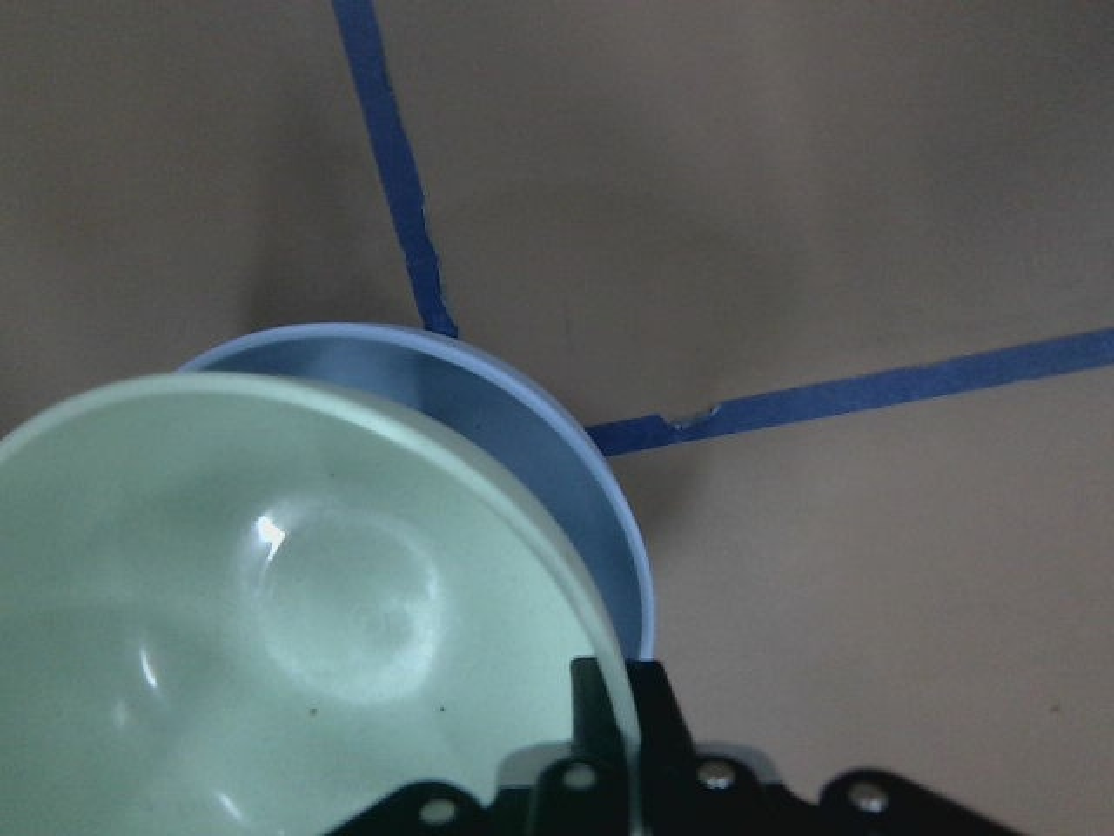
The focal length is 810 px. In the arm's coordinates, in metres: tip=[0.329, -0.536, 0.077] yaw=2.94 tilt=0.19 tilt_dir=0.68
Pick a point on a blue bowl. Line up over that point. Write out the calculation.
Blue bowl: pixel (585, 478)
Where the gripper would land: (634, 539)
Gap right in the picture ≈ -0.011 m
Gap up in the picture ≈ 0.026 m
Picture right, in the arm's axes = (cos(yaw), sin(yaw)) = (cos(2.94), sin(2.94)) = (-0.980, 0.200)
Picture up, in the arm's axes = (-sin(yaw), cos(yaw)) = (-0.200, -0.980)
Move = gap right × picture right + gap up × picture up = -0.011 × (-0.980, 0.200) + 0.026 × (-0.200, -0.980) = (0.006, -0.028) m
Goal = tip + move = (0.329, -0.536) + (0.006, -0.028) = (0.335, -0.564) m
Distance to move = √(0.006² + (-0.028)²) = 0.029 m
Lined up before the move (within 0.02 m)? 0.029 ≥ 0.02, so no
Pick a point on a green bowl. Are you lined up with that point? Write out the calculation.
Green bowl: pixel (296, 610)
Where the gripper would land: (634, 539)
Gap right in the picture ≈ -0.082 m
Gap up in the picture ≈ 0.001 m
Picture right, in the arm's axes = (cos(yaw), sin(yaw)) = (cos(2.94), sin(2.94)) = (-0.980, 0.200)
Picture up, in the arm's axes = (-sin(yaw), cos(yaw)) = (-0.200, -0.980)
Move = gap right × picture right + gap up × picture up = -0.082 × (-0.980, 0.200) + 0.001 × (-0.200, -0.980) = (0.080, -0.017) m
Goal = tip + move = (0.329, -0.536) + (0.080, -0.017) = (0.409, -0.553) m
Distance to move = √(0.080² + (-0.017)²) = 0.082 m
Lined up (within 0.02 m)? 0.082 ≥ 0.02, so no
